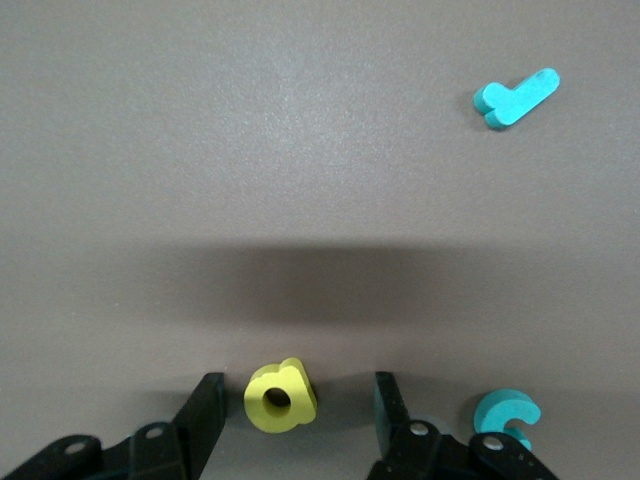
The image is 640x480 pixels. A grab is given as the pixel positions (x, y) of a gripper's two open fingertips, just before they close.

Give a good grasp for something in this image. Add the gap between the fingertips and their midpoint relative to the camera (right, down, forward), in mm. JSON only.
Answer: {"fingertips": [[492, 58], [529, 138]], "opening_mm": 32, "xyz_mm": [67, -52, 138]}

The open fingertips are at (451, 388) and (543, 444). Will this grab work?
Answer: Yes

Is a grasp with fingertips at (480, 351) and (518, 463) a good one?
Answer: Yes

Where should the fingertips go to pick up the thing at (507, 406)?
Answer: [[495, 366], [505, 445]]

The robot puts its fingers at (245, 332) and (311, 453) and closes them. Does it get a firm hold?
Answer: Yes

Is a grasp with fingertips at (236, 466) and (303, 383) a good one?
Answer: No

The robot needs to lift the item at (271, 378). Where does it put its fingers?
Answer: [[224, 420], [335, 368]]

